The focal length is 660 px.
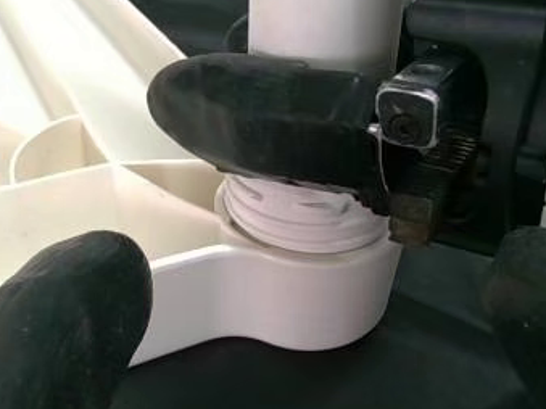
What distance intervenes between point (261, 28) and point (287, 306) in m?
0.058

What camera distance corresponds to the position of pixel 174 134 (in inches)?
5.01

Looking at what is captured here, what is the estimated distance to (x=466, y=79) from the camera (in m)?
0.109

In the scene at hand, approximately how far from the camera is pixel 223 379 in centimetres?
14.4

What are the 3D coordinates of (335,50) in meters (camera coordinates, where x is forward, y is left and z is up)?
(0.119, -0.011, 0.027)

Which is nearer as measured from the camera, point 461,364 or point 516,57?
point 516,57

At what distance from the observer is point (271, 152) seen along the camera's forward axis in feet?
0.374

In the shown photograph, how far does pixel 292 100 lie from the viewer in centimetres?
11.0

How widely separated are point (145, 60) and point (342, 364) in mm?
121

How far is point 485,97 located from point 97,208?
80 mm

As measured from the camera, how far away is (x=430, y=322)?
16.2cm

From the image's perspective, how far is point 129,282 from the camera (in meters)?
0.089

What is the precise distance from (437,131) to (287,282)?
0.165 feet

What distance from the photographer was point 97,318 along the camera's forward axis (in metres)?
0.076

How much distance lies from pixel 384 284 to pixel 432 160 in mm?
44

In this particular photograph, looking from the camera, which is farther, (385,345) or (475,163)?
(385,345)

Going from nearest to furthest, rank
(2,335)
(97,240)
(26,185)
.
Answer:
(2,335)
(97,240)
(26,185)

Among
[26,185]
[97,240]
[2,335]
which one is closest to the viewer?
[2,335]

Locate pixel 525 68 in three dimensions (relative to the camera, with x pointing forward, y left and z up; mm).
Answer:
(105, -40, 21)

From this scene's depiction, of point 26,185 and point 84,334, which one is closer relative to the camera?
point 84,334

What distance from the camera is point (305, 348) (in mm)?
148

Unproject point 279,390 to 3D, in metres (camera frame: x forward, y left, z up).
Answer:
(0.142, -0.001, -0.041)

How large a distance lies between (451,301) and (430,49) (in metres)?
0.076
